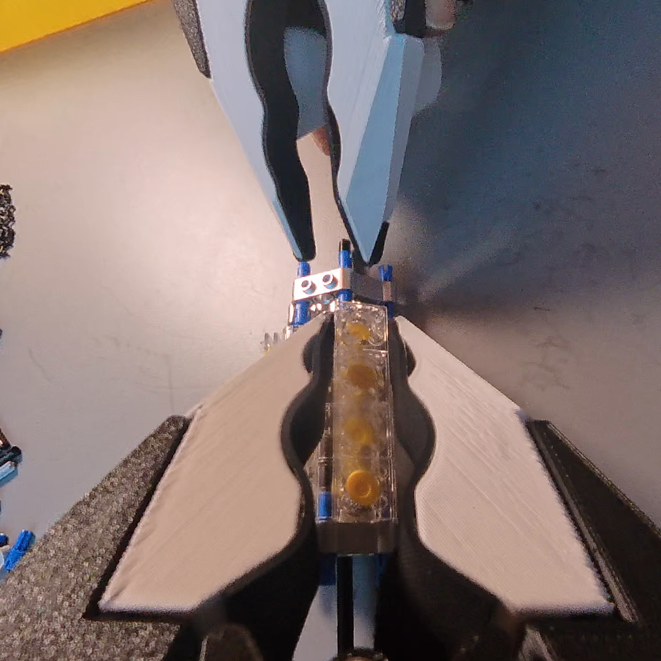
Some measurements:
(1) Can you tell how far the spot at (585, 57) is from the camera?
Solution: approximately 18.5 cm
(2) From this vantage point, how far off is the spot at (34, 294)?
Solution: approximately 29.0 cm
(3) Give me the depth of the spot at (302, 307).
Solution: approximately 17.0 cm
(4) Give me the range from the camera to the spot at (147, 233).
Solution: approximately 26.5 cm
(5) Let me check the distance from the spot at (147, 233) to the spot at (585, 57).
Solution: approximately 20.9 cm
